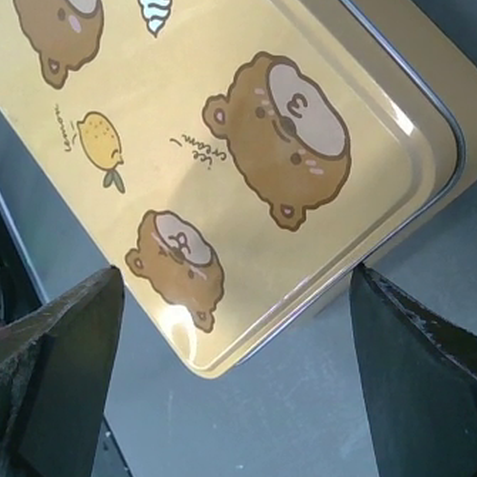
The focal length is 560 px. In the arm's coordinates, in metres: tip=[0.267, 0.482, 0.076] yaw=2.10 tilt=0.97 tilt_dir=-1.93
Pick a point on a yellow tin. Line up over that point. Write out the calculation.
Yellow tin: at (242, 108)
Spot straight below the gripper: (243, 276)
Offset right in the image ≈ 0.004 m
Offset up in the image ≈ 0.045 m
Image right, in the arm's axes = (cos(yaw), sin(yaw)) = (cos(2.10), sin(2.10)) = (-0.505, 0.863)
Image up, in the arm's axes = (-sin(yaw), cos(yaw)) = (-0.863, -0.505)
Move = offset right × image right + offset up × image up = 0.004 × (-0.505, 0.863) + 0.045 × (-0.863, -0.505) = (-0.041, -0.019) m
New position = tip + move = (0.267, 0.482) + (-0.041, -0.019) = (0.226, 0.463) m
Distance to move = √((-0.041)² + (-0.019)²) = 0.045 m
Already lined up (within 0.02 m)? 0.045 ≥ 0.02, so no
